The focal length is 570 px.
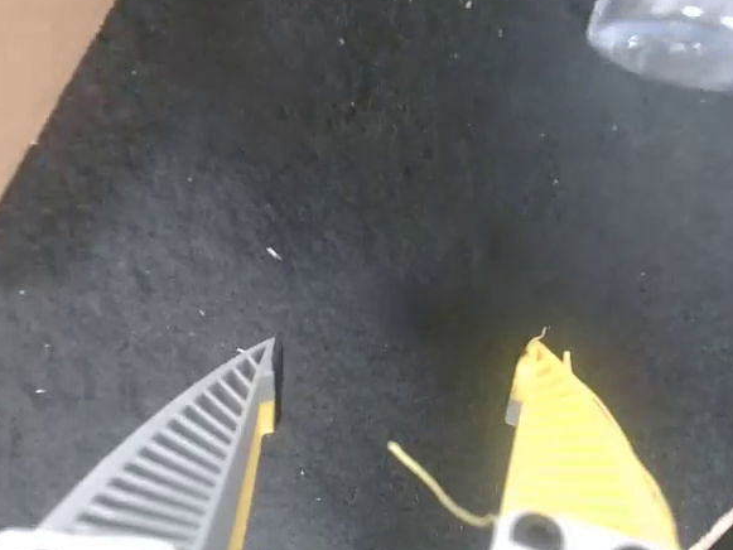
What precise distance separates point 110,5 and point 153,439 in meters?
0.116

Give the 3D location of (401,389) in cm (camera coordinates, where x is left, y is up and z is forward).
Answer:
(-1.0, -3.3, 16.4)

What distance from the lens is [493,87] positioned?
15.0 cm

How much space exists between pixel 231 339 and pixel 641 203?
0.117 meters

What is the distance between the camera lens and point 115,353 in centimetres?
16.4

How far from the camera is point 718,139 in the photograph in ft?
0.497

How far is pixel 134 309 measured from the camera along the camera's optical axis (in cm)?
16.2

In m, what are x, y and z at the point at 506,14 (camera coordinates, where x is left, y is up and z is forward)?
(-0.035, 0.066, 0.147)

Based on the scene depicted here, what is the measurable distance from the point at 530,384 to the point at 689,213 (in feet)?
0.240

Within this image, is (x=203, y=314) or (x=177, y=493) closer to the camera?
(x=177, y=493)

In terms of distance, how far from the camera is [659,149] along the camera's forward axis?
15.2cm

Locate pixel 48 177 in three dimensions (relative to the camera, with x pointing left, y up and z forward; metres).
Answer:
(0.088, 0.027, 0.156)

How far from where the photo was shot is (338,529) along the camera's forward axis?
17.1cm

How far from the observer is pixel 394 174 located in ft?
0.506

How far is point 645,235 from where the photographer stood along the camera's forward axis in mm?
156

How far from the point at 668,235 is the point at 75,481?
18.4cm

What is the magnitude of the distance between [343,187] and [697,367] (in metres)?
0.108

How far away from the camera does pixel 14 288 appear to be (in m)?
0.162

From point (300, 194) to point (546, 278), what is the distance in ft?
0.232

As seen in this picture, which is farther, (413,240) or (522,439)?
(413,240)

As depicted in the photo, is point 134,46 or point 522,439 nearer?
point 522,439
